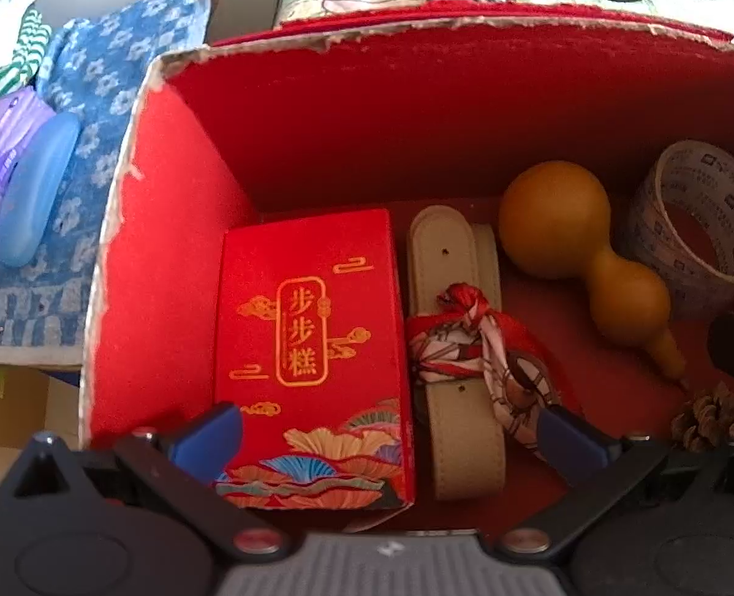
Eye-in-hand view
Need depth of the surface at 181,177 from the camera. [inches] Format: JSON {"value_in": 6.0}
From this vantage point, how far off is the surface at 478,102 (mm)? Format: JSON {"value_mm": 158}
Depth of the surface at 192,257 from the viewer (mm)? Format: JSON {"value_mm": 160}
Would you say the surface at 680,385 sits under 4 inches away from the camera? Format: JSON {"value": false}
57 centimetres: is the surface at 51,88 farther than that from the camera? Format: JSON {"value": false}
